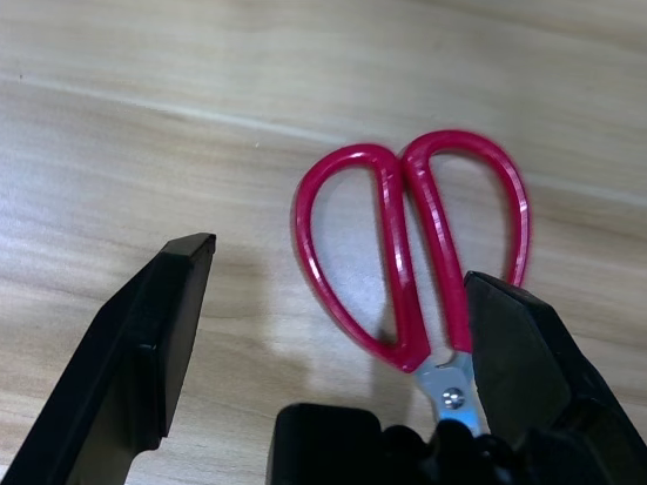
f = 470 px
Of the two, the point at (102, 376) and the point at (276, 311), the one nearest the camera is the point at (102, 376).
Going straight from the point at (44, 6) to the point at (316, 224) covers 13.9 centimetres.
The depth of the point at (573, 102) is 17.6 centimetres.
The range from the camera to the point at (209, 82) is 17.7 centimetres.
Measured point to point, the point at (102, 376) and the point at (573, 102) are 18.2 centimetres apart.
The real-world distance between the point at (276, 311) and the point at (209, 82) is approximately 9.1 centimetres.
